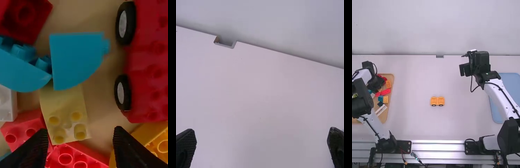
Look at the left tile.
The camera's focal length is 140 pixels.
How far back from the lens is the pale yellow block at [65, 116] in cm? No need to be exact. Say it as you would aloud.

Ten centimetres

Is the spot at pixel [53, 112] farther from the camera than the spot at pixel [84, 39], or is it the other way around?

The spot at pixel [53, 112]

Give the depth of the spot at pixel [8, 150] relative to the camera. Answer in cm. No need to be exact. Say it as you would aloud.

Thirteen centimetres

Which lies at a shorter distance from the camera: the spot at pixel [140, 121] or the spot at pixel [24, 54]?

The spot at pixel [24, 54]

Need depth of the spot at pixel [74, 125] from the camera. Answer in cm. No need to be exact. Say it as you would aloud.

Ten centimetres

